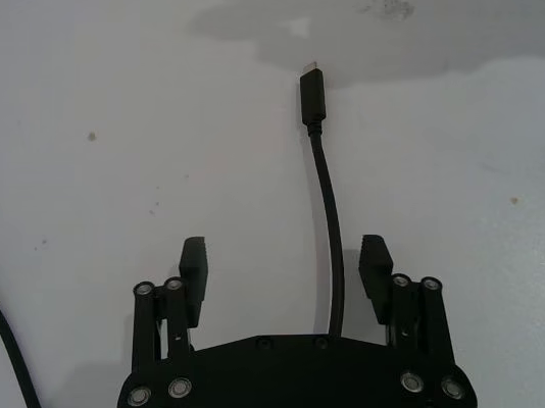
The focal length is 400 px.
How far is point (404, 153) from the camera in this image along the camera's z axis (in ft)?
0.625

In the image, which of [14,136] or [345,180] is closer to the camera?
[345,180]

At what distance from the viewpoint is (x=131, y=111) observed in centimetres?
21.4

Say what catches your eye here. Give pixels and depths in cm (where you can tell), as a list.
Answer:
- small straight plug (311, 95): 19.7 cm
- data cable (334, 222)

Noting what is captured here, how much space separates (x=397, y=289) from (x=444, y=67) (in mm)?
131

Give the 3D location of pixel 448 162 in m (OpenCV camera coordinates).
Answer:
(0.082, -0.019, 0.187)

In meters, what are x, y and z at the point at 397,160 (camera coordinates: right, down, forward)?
(0.059, -0.020, 0.189)

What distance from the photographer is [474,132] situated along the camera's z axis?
0.194m

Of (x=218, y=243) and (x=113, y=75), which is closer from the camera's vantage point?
(x=218, y=243)

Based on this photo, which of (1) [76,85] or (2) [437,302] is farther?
(1) [76,85]

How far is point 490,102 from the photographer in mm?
200

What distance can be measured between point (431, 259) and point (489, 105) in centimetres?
8.9

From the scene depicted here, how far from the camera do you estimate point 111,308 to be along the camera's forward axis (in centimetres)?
17.1

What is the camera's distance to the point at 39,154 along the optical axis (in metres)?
0.212

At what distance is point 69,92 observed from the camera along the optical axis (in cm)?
22.5

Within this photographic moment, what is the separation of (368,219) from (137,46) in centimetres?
16.6

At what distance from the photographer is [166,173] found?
196 millimetres

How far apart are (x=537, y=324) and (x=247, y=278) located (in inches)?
4.60
